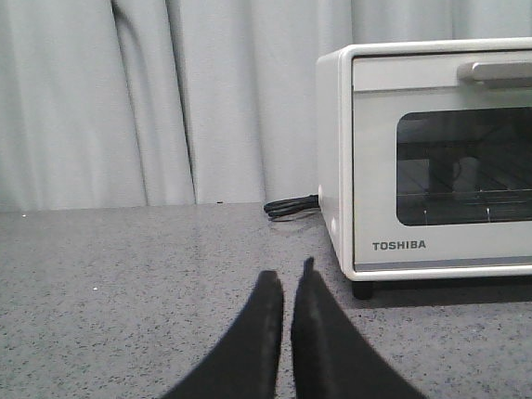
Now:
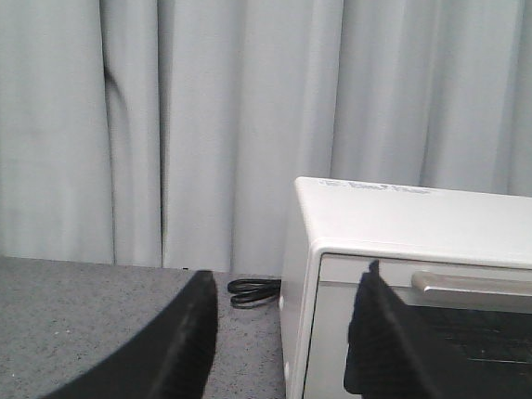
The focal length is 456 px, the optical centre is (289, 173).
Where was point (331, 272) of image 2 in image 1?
[366, 79]
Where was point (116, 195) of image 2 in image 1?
[140, 134]
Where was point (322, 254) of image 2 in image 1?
[353, 58]
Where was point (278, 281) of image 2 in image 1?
[316, 195]
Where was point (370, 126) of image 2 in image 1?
[391, 23]
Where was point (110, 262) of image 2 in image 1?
[143, 203]
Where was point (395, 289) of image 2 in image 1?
[441, 90]
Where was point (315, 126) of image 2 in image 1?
[332, 28]
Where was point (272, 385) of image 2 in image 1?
[321, 267]
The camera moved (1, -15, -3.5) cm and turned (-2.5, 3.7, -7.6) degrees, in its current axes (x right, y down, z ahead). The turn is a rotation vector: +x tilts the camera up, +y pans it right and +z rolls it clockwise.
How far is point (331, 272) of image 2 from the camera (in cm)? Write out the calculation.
Same point in image 1: (366, 79)
Lens distortion: small
Without the rotation = (366, 79) rotated by (2.5, -3.7, 7.6) degrees = (350, 68)
Disparity in y = 68 - 272 = -204 px
Pixels from centre = 68 - 173 = -105 px
Depth = (focal length × move down - pixels from centre × move ahead) / disparity = (456 × (-15) - (-105) × (-3.5)) / (-204) = (-6840 - 367.5) / (-204) = -7207.5 / (-204) = 35.3 cm
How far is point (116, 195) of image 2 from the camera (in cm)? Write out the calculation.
Same point in image 1: (140, 134)
Lens distortion: small
Without the rotation = (140, 134) rotated by (2.5, -3.7, 7.6) degrees = (114, 91)
Disparity in y = 91 - 195 = -104 px
Pixels from centre = 91 - 173 = -82 px
Depth = (focal length × move down - pixels from centre × move ahead) / disparity = (456 × (-15) - (-82) × (-3.5)) / (-104) = (-6840 - 287) / (-104) = -7127 / (-104) = 68.5 cm
